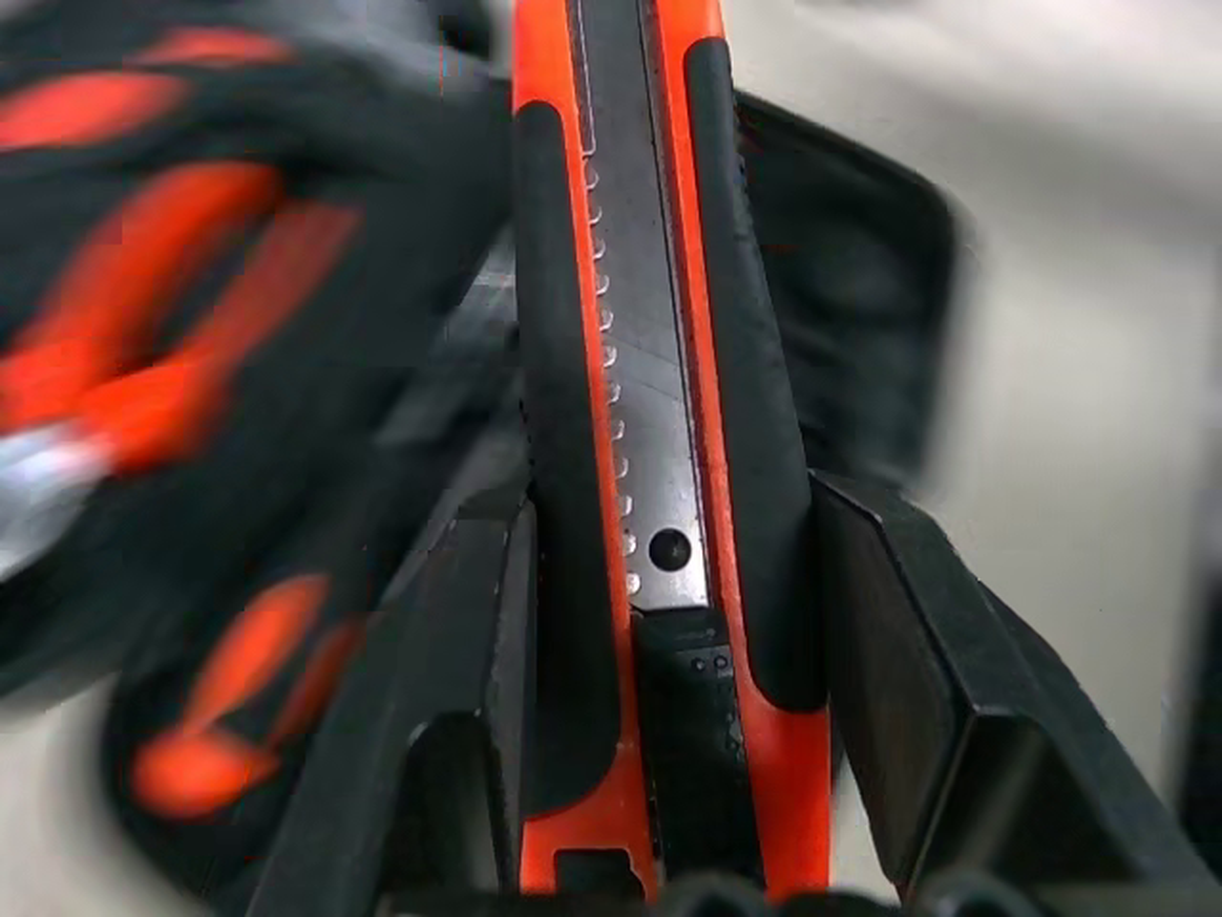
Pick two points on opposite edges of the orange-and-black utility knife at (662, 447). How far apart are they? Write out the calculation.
Actual size ≈ 3.3 cm
Endpoints: (532, 449), (801, 446)
Apparent size = √((801 − 532)² + (449 − 446)²) = 269 px
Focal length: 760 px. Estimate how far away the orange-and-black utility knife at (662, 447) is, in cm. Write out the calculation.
Distance from the camera = focal length × actual size / apparent size = 760 × 3.3 / 269 = 9.3 cm
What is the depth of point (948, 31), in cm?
32.6
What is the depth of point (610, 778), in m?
0.087
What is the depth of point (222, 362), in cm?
17.9
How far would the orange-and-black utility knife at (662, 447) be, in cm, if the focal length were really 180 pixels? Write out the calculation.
Distance from the camera = focal length × actual size / apparent size = 180 × 3.3 / 269 = 2.2 cm
